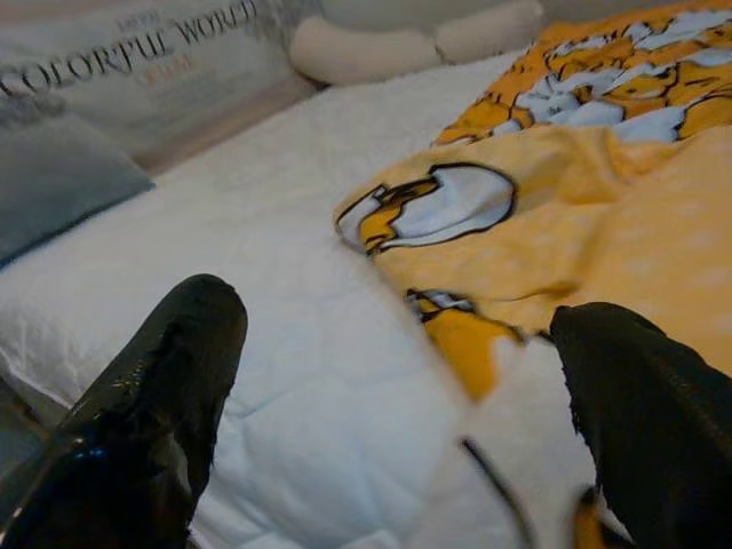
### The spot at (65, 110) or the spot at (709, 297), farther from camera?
The spot at (65, 110).

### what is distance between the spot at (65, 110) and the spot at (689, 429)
About 1.242 m apart.

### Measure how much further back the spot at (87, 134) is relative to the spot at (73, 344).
Close to 0.492 m.

